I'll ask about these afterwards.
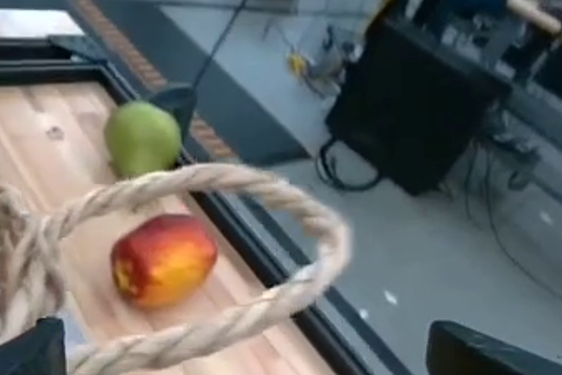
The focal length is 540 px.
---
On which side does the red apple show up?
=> left
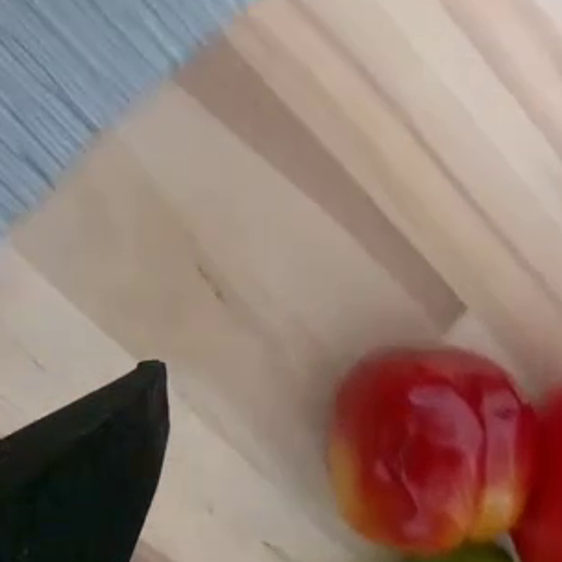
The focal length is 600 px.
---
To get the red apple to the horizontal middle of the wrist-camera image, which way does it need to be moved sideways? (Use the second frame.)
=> left
